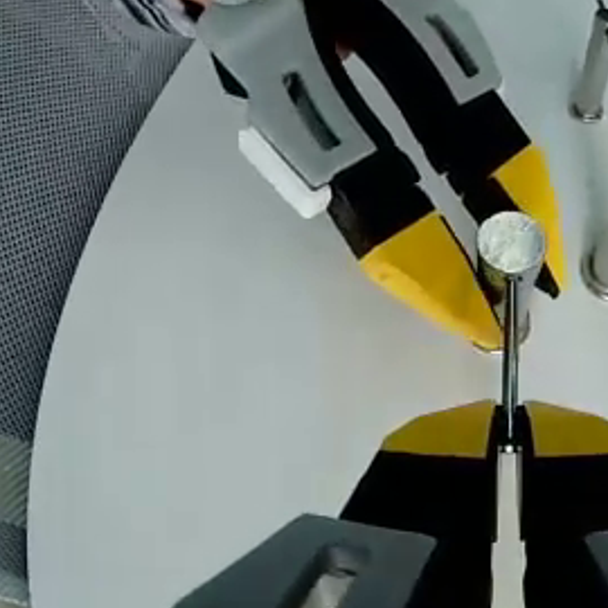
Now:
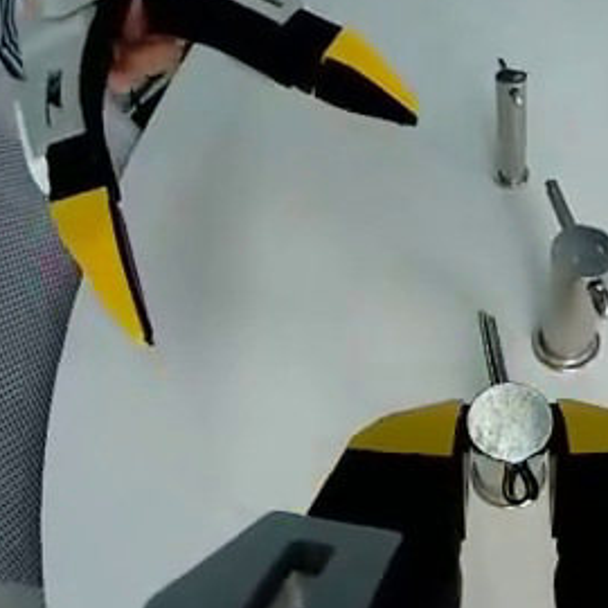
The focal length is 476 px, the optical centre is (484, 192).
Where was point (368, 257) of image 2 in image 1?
hidden
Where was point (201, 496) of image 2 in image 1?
[230, 359]
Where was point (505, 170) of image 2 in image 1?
[581, 103]
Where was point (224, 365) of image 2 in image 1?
[278, 235]
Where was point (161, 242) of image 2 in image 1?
[230, 110]
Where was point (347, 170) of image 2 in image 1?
hidden
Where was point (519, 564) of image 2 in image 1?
hidden
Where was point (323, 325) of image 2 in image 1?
hidden
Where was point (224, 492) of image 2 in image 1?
[255, 357]
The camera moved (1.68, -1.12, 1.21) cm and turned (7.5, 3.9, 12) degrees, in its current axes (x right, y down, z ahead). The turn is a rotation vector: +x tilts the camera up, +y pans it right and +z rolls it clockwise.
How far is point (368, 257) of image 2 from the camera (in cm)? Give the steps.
Same point in image 1: hidden, so can't triangulate
Depth by eye ≈ 21.6 cm
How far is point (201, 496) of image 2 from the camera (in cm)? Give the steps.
Same point in image 1: (230, 359)
Lens distortion: too large to triangulate
Depth by eye ≈ 13.4 cm
